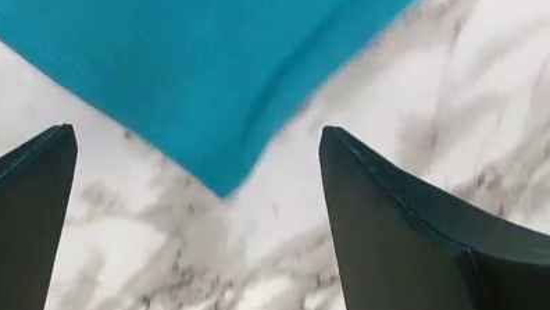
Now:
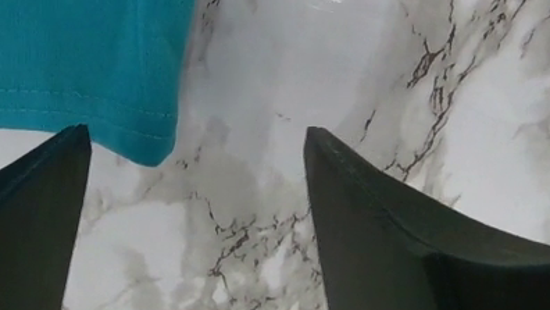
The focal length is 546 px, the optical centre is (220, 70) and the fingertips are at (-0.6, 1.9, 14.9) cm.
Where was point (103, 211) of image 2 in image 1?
[107, 213]
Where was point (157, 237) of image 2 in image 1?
[129, 251]
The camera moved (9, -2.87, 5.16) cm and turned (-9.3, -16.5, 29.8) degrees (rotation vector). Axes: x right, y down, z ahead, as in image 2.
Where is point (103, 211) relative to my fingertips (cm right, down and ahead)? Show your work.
In image 1: (107, 213)
Lens distortion: small
Corrected for the turn = (107, 213) rotated by (9.3, 16.5, -29.8) degrees = (321, 121)
Disparity in x = 321 − 103 = 218 px
Pixels from centre = 321 − 220 = 101 px
Depth = (focal length × move right − pixels from centre × move ahead) / disparity = (546 × 9 − 101 × 5.16) / 218 = (4914 − 521.16) / 218 = 4392.84 / 218 = 20.2 cm
Right of the camera = (x − centre x) × depth / focal length = (103 − 220) × 20.2 / 546 = -4.3 cm
Down from the camera = (y − centre y) × depth / focal length = (211 − 70) × 20.2 / 546 = 5.2 cm
From the fingertips = (right, down, depth) − fingertips = (-4.3, 5.2, 20.2) − (-0.6, 1.9, 14.9) = (-3.7, 3.3, 5.3) cm
Between the fingers? no
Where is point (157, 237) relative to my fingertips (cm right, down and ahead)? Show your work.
In image 1: (129, 251)
Lens distortion: small
Corrected for the turn = (129, 251) rotated by (9.3, 16.5, -29.8) degrees = (359, 143)
Disparity in x = 359 − 157 = 202 px
Pixels from centre = 359 − 220 = 139 px
Depth = (focal length × move right − pixels from centre × move ahead) / disparity = (546 × 9 − 139 × 5.16) / 202 = (4914 − 717.24) / 202 = 4196.76 / 202 = 20.8 cm
Right of the camera = (x − centre x) × depth / focal length = (157 − 220) × 20.8 / 546 = -2.4 cm
Down from the camera = (y − centre y) × depth / focal length = (237 − 70) × 20.8 / 546 = 6.4 cm
From the fingertips = (right, down, depth) − fingertips = (-2.4, 6.4, 20.8) − (-0.6, 1.9, 14.9) = (-1.8, 4.5, 5.9) cm
Between the fingers? no
